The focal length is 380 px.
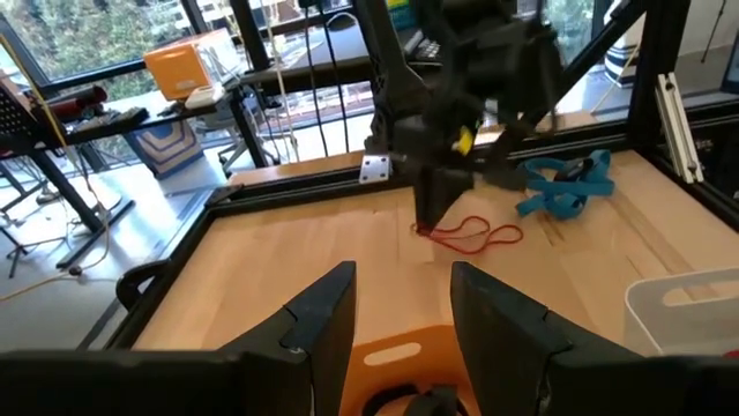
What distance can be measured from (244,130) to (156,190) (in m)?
1.395

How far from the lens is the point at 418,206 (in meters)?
0.426

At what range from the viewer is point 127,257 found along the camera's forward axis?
90.87 inches

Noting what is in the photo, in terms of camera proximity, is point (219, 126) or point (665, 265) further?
point (219, 126)

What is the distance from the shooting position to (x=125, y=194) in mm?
3099

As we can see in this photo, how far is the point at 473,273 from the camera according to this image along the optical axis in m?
0.095

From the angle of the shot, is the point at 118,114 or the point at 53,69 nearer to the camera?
the point at 118,114

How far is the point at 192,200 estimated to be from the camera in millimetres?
2763

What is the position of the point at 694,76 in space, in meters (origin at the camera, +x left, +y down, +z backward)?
(-2.299, -0.964, -2.645)

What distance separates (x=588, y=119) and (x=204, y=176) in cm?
299.2

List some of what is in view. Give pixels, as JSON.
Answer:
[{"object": "red rubber band", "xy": [473, 236]}]

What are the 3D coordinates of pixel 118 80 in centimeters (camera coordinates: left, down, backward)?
(212.9, -109.9, -309.5)

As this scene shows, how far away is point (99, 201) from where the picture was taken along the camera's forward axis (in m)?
2.727

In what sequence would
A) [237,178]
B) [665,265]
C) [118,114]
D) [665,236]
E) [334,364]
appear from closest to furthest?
[334,364]
[665,265]
[665,236]
[237,178]
[118,114]

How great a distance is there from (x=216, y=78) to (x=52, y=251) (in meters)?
1.835

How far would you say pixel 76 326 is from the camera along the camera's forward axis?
187.6cm

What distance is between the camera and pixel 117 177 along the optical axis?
3.426 metres

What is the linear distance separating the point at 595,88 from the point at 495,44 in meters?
2.937
